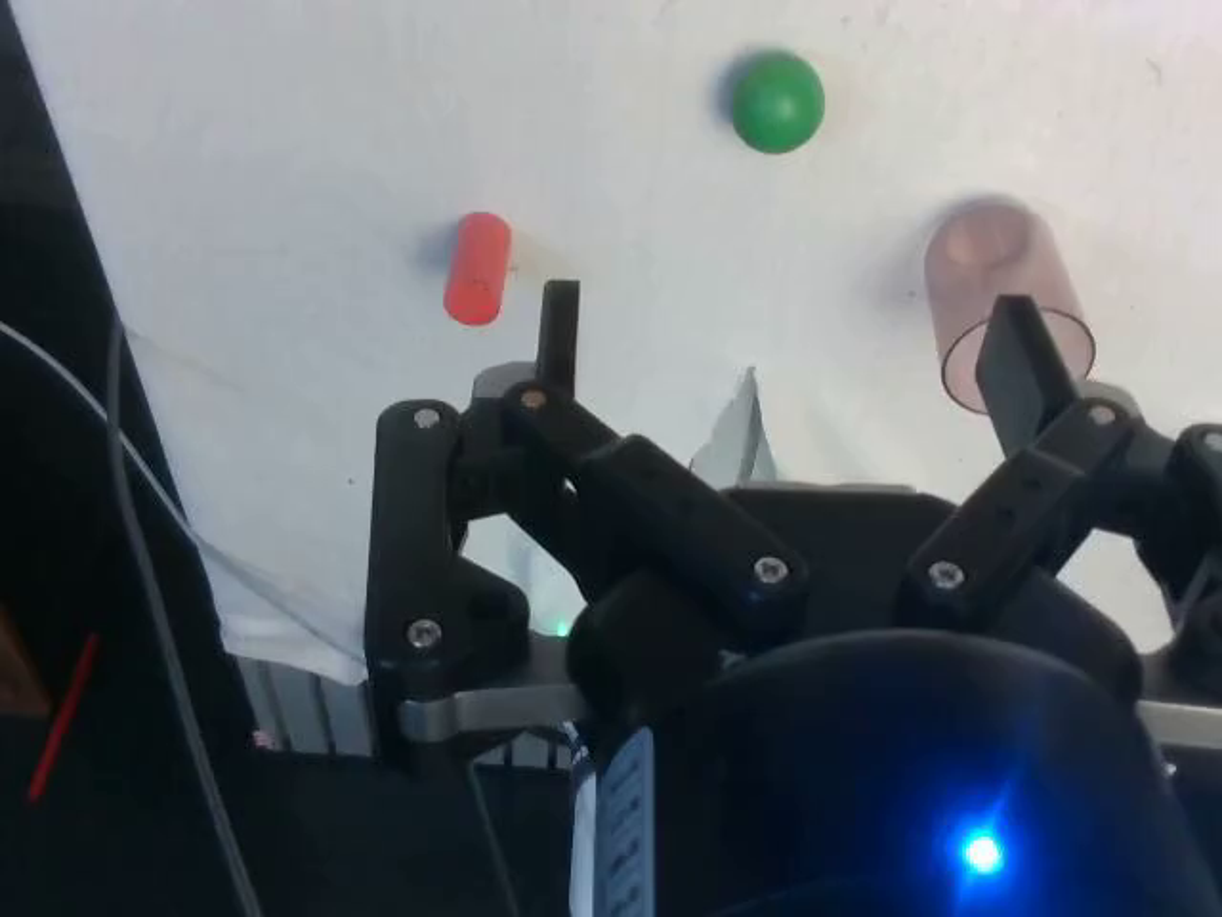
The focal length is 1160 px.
[INFO] depth to the green ball: 518 millimetres
[INFO] required jaw opening for the red cylinder: 30 millimetres
[INFO] depth of the red cylinder: 583 millimetres
